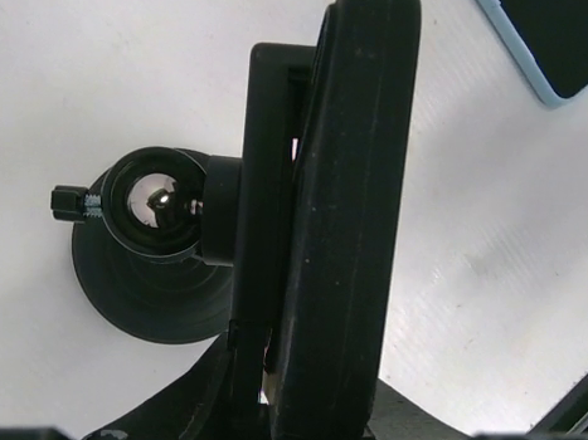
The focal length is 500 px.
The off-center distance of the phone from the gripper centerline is 7.2 in to the right.
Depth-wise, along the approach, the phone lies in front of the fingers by 10.1 in.
